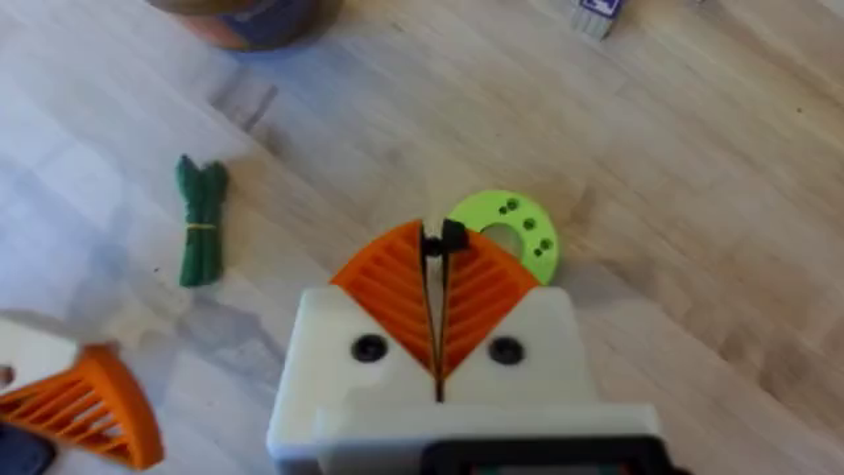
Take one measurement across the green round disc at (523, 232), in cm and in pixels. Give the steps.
Physical size ≈ 8.0 cm
Opposite edges: (471, 195), (559, 257)
Size in the image = √((559 - 471)² + (257 - 195)²) = 108 px
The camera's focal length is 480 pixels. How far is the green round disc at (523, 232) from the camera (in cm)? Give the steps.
Depth = focal length × physical size / size in the image = 480 × 8.0 / 108 = 35.6 cm
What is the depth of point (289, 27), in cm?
37.4
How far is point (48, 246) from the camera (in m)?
0.39
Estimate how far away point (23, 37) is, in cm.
40.3
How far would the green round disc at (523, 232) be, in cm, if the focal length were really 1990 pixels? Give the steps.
Depth = focal length × physical size / size in the image = 1990 × 8.0 / 108 = 147.4 cm
